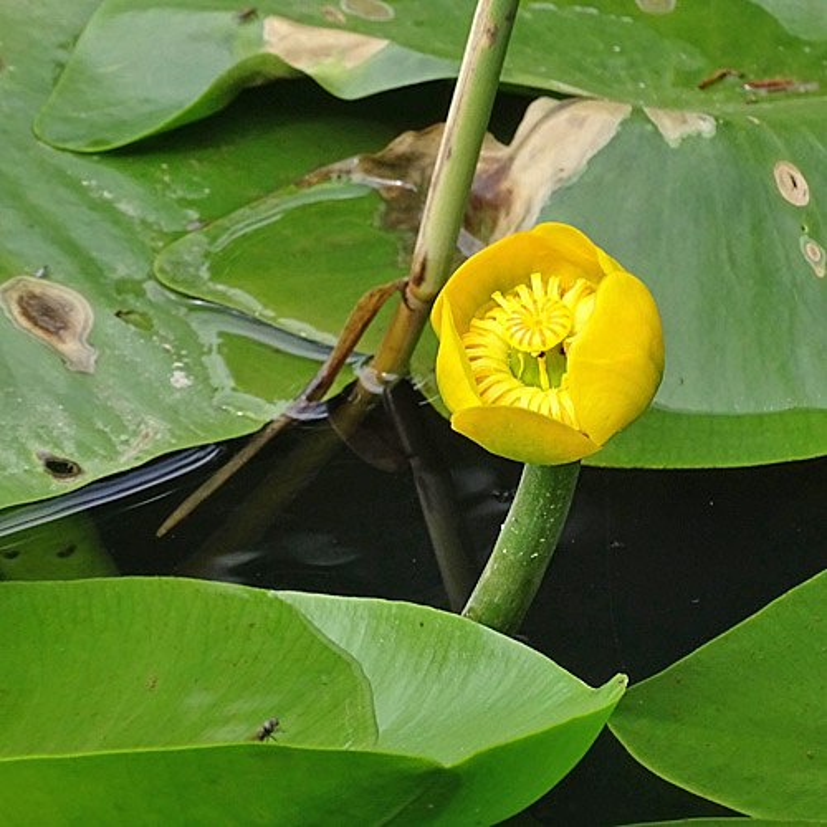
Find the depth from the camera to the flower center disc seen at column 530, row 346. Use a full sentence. In camera coordinates, the flower center disc seen at column 530, row 346 has a depth of 29.3cm.
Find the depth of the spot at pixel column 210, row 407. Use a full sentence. In camera coordinates, the spot at pixel column 210, row 407 has a depth of 41.7cm.
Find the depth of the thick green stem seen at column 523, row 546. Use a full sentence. In camera coordinates, the thick green stem seen at column 523, row 546 has a depth of 32.7cm.
